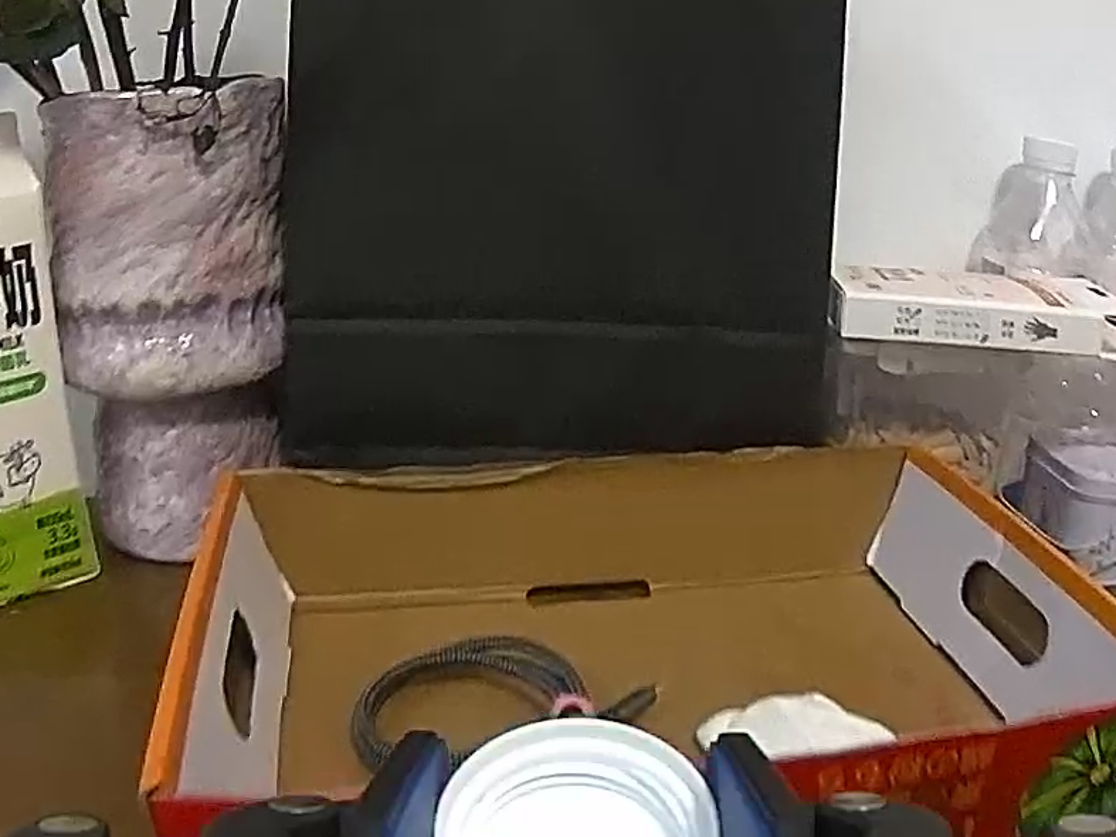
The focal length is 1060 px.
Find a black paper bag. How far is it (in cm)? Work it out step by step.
Location: (566, 119)
Opposite edges: (285, 177), (834, 186)
Span in pixels = √((834 - 285)² + (186 - 177)²) = 549 px
Actual span ≈ 24.8 cm
Distance from the camera = focal length × actual span / span in pixels = 1060 × 24.8 / 549 = 47.9 cm
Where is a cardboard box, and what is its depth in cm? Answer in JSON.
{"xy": [865, 580], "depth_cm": 51.7}
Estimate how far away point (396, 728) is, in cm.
39.7
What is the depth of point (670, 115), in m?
0.448
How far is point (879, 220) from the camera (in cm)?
58.2
